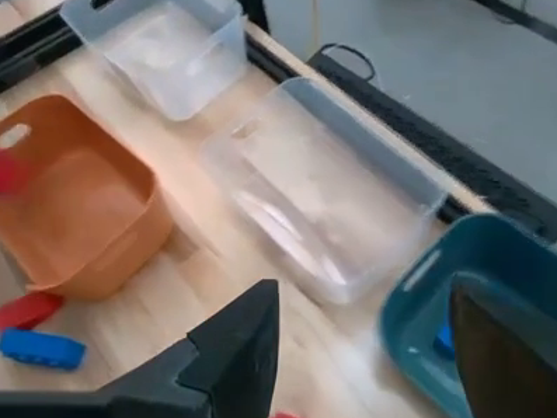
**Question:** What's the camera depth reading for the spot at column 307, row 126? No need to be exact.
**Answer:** 52 centimeters

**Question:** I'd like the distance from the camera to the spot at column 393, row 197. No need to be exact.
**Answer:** 46 centimeters

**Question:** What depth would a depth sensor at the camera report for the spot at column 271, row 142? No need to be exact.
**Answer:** 52 centimeters

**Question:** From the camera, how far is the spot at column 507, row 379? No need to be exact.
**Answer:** 7 centimeters

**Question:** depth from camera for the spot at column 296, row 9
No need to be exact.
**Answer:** 198 centimeters

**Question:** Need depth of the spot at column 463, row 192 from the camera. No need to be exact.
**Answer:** 44 centimeters

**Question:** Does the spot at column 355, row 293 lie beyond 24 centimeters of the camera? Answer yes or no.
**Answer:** Yes

